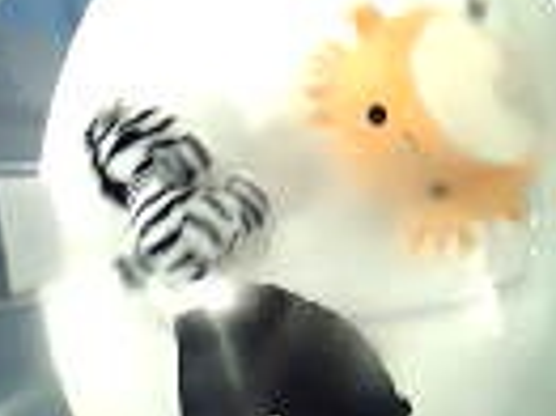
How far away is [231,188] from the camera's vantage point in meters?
0.207

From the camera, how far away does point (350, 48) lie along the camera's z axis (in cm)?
22.4

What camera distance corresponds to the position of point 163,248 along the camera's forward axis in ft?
0.622

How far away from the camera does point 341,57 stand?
22.6 cm

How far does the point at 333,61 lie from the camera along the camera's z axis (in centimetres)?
22.8

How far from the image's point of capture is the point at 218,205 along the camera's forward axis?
0.628ft

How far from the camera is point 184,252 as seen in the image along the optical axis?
0.192 meters

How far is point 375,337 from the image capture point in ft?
0.849
